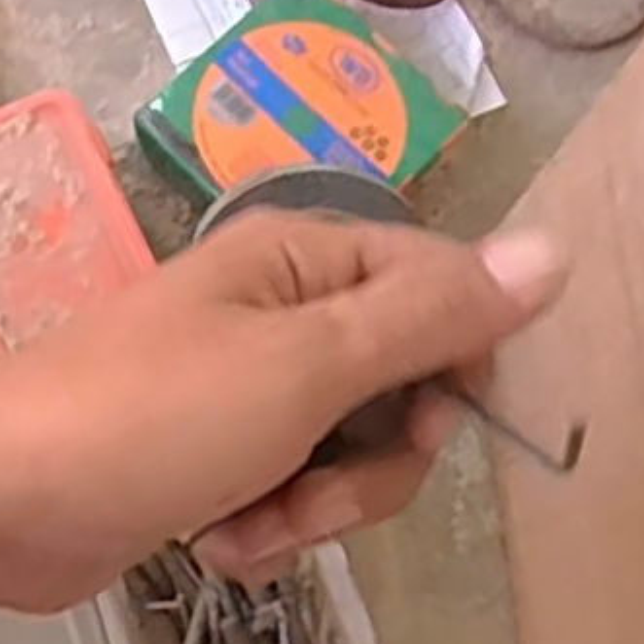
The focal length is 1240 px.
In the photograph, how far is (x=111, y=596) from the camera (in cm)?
50.2

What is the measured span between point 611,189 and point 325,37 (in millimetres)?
206

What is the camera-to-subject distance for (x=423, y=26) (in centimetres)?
64.1

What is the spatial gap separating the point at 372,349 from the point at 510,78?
0.443 m

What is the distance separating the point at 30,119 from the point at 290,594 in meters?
0.233

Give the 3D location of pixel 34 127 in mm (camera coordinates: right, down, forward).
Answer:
(-127, -86, 537)

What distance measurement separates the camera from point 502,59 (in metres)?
0.645

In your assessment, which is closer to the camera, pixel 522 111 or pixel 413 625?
pixel 413 625

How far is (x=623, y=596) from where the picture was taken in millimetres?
443

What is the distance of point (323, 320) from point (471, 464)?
0.374m

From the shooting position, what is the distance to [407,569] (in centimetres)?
58.1

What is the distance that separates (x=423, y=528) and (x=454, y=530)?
15 millimetres

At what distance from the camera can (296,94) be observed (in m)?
0.572

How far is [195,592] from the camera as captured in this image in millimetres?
512

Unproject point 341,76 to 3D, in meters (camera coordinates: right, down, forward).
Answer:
(0.009, -0.112, 0.569)

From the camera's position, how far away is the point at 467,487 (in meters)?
0.595

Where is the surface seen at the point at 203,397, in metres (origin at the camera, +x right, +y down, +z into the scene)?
(-0.021, 0.014, 0.221)

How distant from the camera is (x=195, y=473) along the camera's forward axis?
225 mm

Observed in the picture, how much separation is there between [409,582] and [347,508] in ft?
1.111
